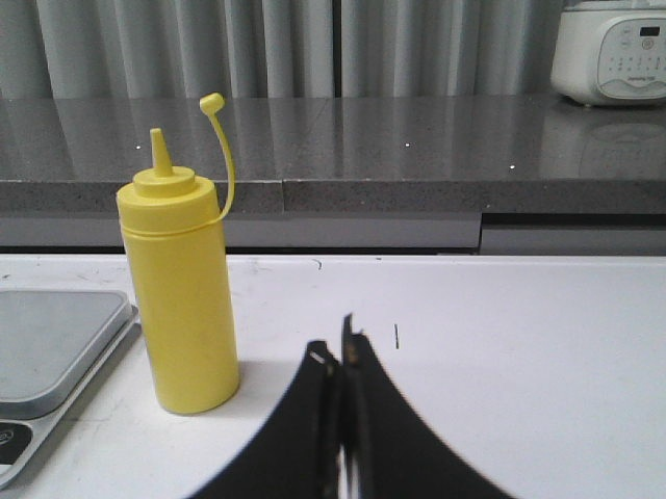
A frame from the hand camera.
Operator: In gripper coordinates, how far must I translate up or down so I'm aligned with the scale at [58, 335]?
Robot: 5.7 inches down
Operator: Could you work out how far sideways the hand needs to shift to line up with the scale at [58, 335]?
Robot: 8.6 inches left
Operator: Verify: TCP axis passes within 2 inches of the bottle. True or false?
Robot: false
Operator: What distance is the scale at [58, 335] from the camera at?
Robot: 16.0 inches
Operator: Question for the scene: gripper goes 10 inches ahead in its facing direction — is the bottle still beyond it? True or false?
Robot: false
